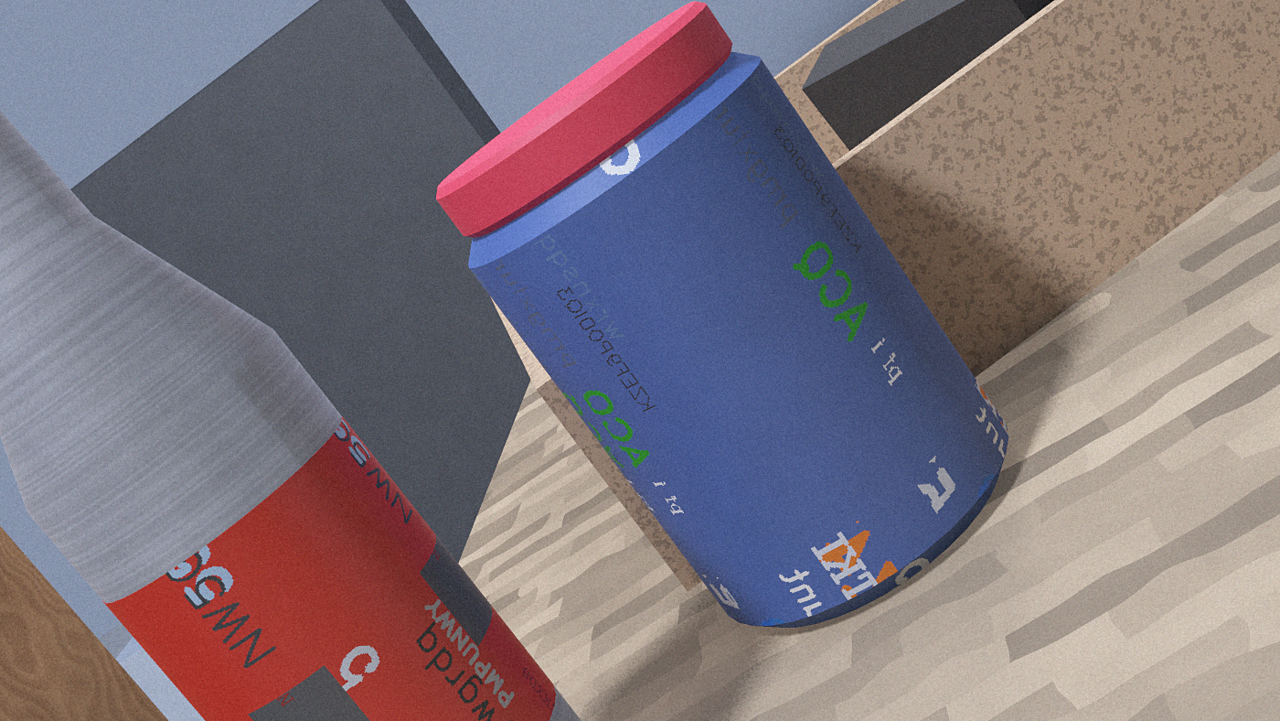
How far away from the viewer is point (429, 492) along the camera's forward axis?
277.8 centimetres

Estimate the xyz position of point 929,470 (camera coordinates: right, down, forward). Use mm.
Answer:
(68, 26, 361)

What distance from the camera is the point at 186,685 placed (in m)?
0.304

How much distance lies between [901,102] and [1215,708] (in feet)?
1.045

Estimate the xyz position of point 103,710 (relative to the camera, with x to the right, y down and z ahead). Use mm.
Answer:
(-331, 216, 949)

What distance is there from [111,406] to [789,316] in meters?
0.148

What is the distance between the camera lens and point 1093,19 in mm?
441

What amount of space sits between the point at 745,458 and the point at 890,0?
0.387m

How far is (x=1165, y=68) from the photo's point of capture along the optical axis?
446 millimetres

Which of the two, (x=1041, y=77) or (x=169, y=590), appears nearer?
(x=169, y=590)

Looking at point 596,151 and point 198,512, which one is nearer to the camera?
point 198,512

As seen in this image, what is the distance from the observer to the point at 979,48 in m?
0.515

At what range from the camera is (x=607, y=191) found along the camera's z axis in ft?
1.109

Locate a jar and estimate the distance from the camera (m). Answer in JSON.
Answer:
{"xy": [730, 326], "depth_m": 0.346}

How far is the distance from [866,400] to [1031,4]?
0.214 meters

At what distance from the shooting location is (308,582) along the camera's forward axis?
294 mm

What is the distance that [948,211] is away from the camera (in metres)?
0.443

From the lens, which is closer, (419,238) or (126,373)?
(126,373)
